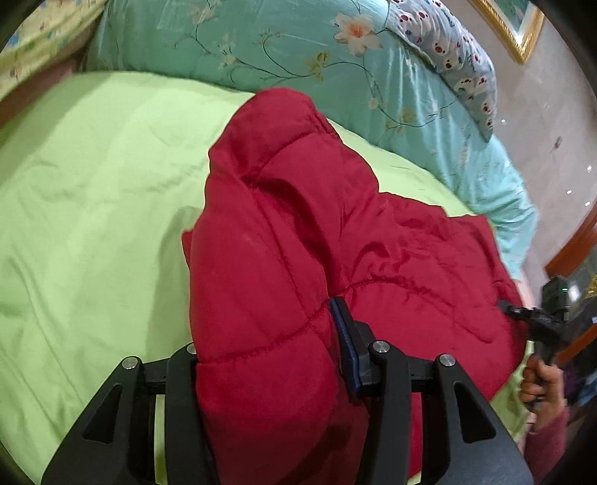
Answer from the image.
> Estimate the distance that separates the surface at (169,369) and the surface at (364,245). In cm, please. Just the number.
13.1
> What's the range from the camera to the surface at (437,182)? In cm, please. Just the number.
59.6
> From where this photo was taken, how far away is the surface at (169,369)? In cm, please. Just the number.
6.5
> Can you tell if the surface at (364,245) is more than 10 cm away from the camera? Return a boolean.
true
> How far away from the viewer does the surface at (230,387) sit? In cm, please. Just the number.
6.5
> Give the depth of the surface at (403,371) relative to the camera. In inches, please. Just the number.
2.4
